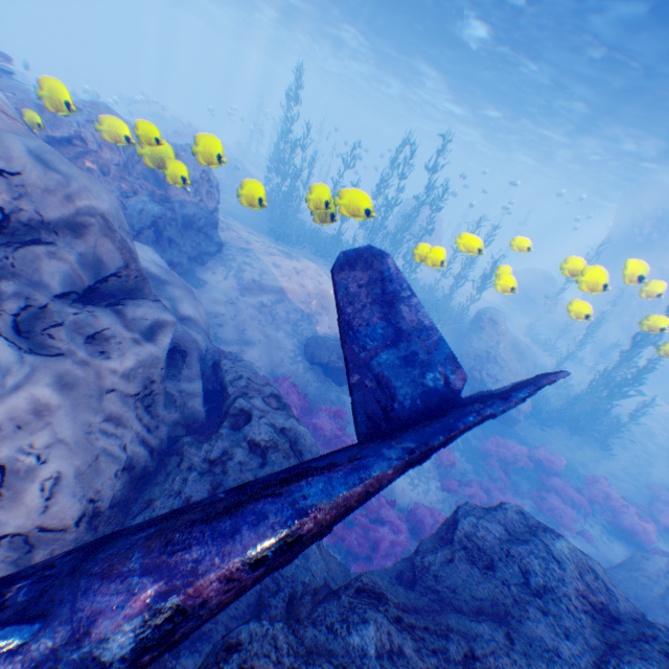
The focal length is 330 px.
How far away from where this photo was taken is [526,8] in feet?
42.9

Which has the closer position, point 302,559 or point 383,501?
point 302,559

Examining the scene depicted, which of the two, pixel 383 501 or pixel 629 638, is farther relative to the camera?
pixel 383 501

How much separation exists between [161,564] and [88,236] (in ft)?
13.7

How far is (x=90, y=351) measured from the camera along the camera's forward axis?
4.25 meters

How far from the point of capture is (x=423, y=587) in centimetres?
454

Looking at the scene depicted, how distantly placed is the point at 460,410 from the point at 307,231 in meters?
19.2

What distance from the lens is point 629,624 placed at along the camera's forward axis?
3.85 metres

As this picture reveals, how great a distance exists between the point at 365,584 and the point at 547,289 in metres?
31.0

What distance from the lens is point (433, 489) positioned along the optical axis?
10898 millimetres

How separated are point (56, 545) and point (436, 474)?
10651 millimetres

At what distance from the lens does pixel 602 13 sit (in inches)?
451

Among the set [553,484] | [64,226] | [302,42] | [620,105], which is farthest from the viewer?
[302,42]

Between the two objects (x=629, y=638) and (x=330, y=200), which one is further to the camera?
(x=330, y=200)

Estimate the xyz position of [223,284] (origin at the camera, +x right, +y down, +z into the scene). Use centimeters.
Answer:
(-360, -161, 1083)

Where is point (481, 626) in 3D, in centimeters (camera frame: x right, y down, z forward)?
(157, 312, 357)

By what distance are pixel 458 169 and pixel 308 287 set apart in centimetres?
8157

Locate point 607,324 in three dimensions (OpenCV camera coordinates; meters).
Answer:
(20.80, -0.76, 25.45)

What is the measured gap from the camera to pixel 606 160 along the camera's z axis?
25.4m

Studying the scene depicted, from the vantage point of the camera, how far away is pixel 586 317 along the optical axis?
7145 millimetres

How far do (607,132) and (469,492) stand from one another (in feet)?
76.9

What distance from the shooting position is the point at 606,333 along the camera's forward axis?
25.5 m

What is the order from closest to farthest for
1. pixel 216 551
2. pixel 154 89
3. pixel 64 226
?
pixel 216 551 < pixel 64 226 < pixel 154 89
